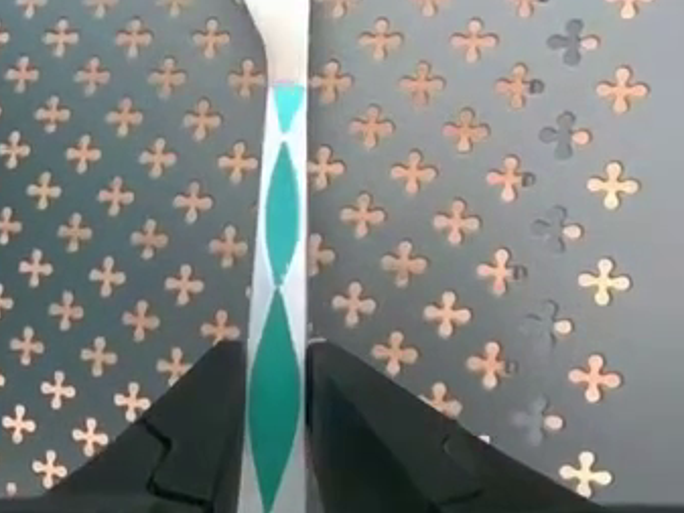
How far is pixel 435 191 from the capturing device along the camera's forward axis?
126 millimetres

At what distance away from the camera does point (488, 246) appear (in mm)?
125

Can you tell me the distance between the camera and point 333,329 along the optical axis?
0.415ft

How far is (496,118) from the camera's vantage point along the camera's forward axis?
0.412 feet

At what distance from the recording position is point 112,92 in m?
0.133

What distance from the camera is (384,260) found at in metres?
0.127

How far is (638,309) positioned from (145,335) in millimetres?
89

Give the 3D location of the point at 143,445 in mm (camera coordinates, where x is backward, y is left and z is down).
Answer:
(-67, 21, 20)

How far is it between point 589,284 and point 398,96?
0.155ft

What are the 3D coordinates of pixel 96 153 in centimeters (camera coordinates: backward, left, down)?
(-13.3, 5.1, -2.2)

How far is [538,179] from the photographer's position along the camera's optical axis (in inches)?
4.90

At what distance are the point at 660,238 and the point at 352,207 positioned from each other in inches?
2.04

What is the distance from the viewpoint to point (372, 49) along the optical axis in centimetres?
12.9

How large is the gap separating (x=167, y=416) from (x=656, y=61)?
102 mm

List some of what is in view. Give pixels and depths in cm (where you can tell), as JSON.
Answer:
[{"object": "slim utensil", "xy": [275, 126]}, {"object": "perforated stand", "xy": [555, 189], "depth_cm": 12.4}]
